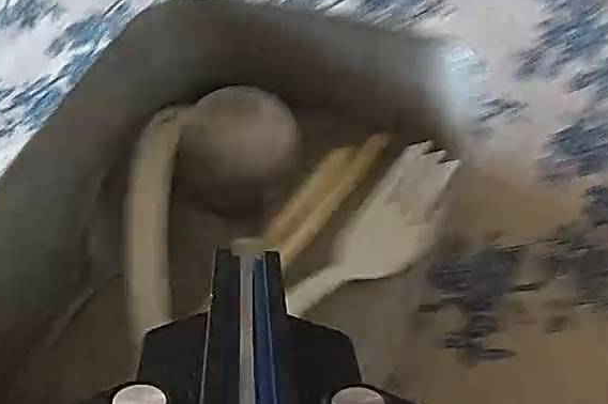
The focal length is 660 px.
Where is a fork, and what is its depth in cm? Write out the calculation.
Position in the image: (392, 231)
Opposite edges: (350, 218), (409, 266)
Apparent size = √((409 − 350)² + (266 − 218)²) = 76 px
Physical size ≈ 2.5 cm
Depth = focal length × physical size ÷ apparent size = 660 × 2.5 ÷ 76 = 21.7 cm
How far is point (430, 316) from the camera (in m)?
0.191
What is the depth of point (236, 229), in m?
0.224
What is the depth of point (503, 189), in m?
0.217
